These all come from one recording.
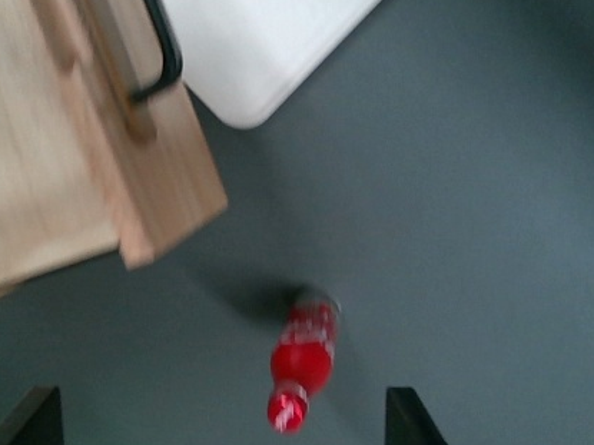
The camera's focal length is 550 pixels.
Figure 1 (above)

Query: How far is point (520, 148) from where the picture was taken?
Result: About 0.508 m.
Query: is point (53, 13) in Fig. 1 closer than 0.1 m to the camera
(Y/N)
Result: N
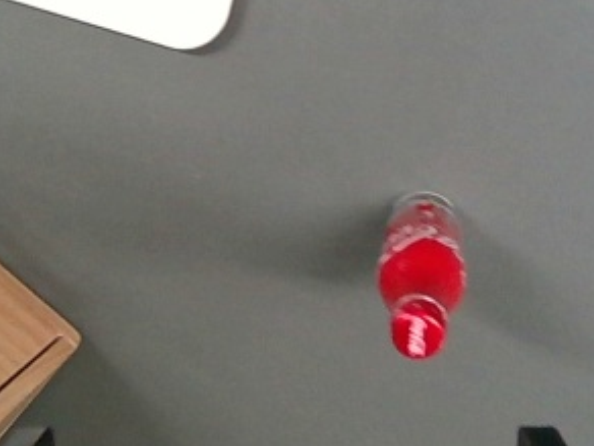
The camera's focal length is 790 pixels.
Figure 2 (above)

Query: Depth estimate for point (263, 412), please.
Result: Roughly 0.642 m.
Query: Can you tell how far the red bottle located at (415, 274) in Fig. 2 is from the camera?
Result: The red bottle located at (415, 274) in Fig. 2 sits about 0.440 m away.
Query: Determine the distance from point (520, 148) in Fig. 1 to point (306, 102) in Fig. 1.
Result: I get 0.196 m.
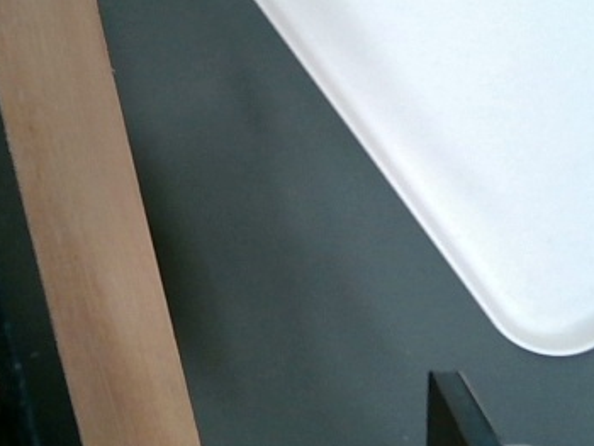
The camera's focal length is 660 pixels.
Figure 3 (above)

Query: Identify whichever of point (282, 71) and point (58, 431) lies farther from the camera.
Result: I'd go with point (282, 71).
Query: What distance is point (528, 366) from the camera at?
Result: Roughly 0.373 m.
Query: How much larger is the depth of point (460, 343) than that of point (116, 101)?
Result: The gap is 0.150 m.
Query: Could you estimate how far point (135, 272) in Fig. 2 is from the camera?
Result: Depth: 0.624 m.
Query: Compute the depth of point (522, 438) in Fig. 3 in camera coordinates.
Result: Point (522, 438) in Fig. 3 sits about 0.384 m away.
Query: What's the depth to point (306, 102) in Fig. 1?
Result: I'd estimate 0.524 m.
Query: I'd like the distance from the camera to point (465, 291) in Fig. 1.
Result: Maybe 0.548 m.
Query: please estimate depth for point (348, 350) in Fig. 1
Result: Its depth is about 0.581 m.
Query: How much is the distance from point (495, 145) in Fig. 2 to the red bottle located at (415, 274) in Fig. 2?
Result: My estimate is 0.155 m.
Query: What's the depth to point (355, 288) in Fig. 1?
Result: 0.563 m from the camera.
